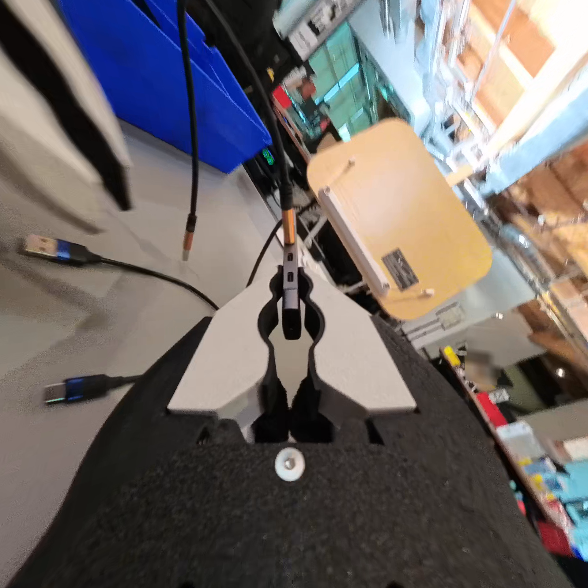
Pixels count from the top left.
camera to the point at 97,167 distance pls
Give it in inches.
The depth is 4.5 inches.
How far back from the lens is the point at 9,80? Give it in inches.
Approximately 2.8 inches.
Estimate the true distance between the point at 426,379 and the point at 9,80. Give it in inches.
Estimated: 5.9 inches.
